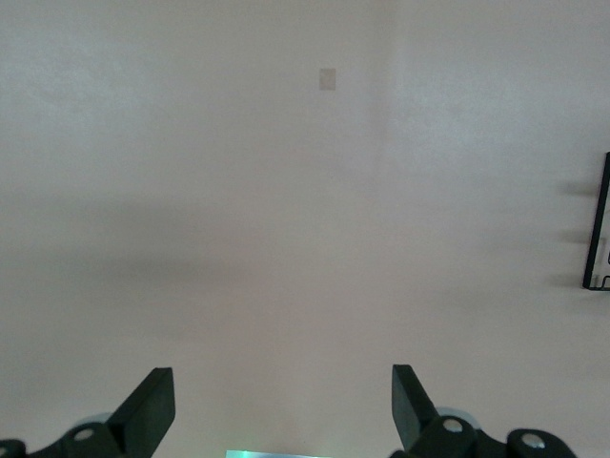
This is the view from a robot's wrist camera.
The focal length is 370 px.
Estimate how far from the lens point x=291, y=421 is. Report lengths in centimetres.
64.2cm
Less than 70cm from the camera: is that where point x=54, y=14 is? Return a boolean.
True
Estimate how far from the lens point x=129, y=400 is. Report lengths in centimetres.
12.3cm
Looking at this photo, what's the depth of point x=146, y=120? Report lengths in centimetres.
53.1cm
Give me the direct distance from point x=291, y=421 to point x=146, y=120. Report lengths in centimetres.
54.3cm
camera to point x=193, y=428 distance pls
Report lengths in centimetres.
63.7cm
